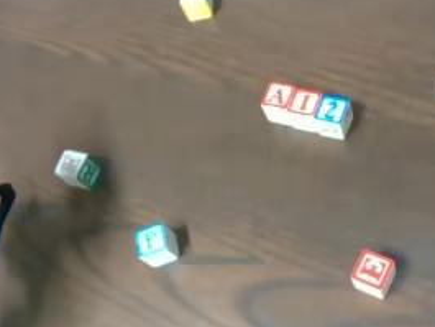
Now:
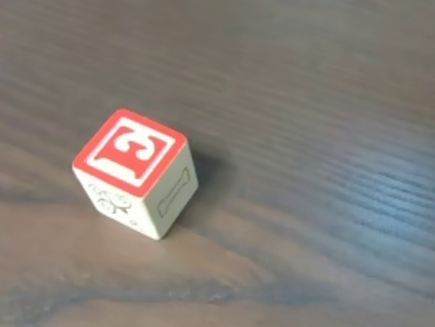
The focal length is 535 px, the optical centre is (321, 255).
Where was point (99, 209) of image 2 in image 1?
[357, 288]
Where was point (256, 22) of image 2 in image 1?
[411, 178]
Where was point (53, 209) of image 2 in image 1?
[336, 288]
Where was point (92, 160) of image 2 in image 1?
[358, 274]
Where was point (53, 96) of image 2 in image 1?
[324, 232]
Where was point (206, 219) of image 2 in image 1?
[401, 287]
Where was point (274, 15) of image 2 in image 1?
[419, 172]
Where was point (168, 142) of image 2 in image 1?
[386, 263]
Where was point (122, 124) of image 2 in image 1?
[367, 256]
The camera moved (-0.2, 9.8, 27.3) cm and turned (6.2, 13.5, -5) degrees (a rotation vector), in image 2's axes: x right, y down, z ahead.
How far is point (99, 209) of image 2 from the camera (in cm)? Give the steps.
Match in image 1: (357, 288)
Lens distortion: small
With the camera's turn undone = (357, 288) rotated by (-6.2, -13.5, 5) degrees = (224, 345)
Parallax in y = 345 - 209 = 136 px
Pixels from centre = 345 - 255 = 90 px
Depth = (focal length · move down - pixels from centre · move ahead) / parallax = (535 · 9.8 - 90 · 27.3) / 136 = (5243 - 2457) / 136 = 2786 / 136 = 20.5 cm
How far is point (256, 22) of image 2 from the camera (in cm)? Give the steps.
Match in image 1: (411, 178)
Lens distortion: small
With the camera's turn undone = (411, 178) rotated by (-6.2, -13.5, 5) degrees = (288, 240)
Parallax in y = 240 - 22 = 218 px
Pixels from centre = 240 - 255 = -15 px
Depth = (focal length · move down - pixels from centre · move ahead) / parallax = (535 · 9.8 - (-15) · 27.3) / 218 = (5243 - (-409.5)) / 218 = 5652.5 / 218 = 25.9 cm
